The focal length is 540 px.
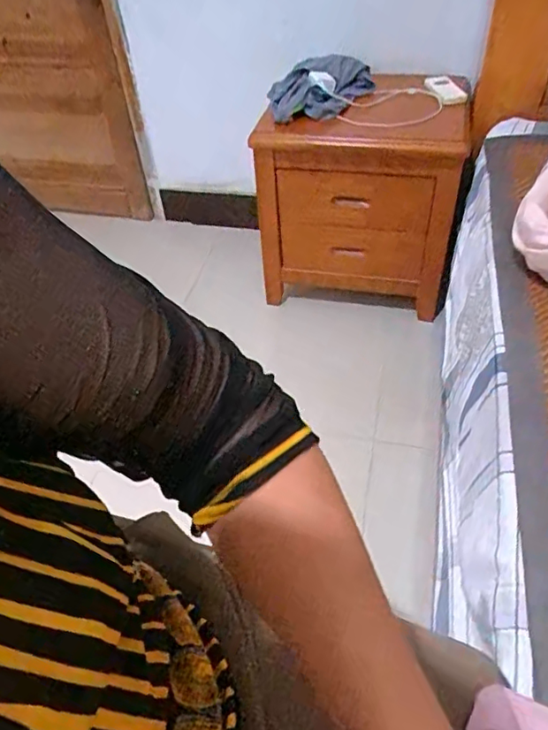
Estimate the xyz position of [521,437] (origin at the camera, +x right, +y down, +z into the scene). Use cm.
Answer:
(29.4, 8.6, 64.6)

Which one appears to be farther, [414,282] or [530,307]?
[414,282]

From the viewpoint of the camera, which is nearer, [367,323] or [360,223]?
[360,223]

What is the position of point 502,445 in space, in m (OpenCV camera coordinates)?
(0.277, 0.098, 0.658)

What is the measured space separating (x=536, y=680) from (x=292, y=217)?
1.18 m

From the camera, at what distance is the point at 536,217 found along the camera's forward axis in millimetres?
783

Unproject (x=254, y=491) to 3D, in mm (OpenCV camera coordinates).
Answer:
(-10, 68, 290)

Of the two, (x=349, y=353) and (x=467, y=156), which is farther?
(x=349, y=353)

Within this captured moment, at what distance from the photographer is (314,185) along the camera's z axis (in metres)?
1.36

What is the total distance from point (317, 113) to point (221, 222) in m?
0.67

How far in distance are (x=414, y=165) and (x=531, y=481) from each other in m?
0.85

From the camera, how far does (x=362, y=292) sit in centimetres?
154.9

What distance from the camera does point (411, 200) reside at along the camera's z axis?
128.9 centimetres

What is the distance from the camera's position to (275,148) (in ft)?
4.29

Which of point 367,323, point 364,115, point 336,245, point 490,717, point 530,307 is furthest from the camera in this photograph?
point 367,323

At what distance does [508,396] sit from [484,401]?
0.06 meters

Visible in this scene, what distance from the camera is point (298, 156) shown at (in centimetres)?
130.5

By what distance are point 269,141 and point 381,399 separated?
2.752 feet

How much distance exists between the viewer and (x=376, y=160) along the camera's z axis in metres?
1.23

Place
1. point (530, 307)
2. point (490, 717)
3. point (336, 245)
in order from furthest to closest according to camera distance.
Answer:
point (336, 245)
point (530, 307)
point (490, 717)

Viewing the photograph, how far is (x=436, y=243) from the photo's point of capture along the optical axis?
4.465 feet

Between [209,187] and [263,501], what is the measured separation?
5.630 ft

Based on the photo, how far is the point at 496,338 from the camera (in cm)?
78.1
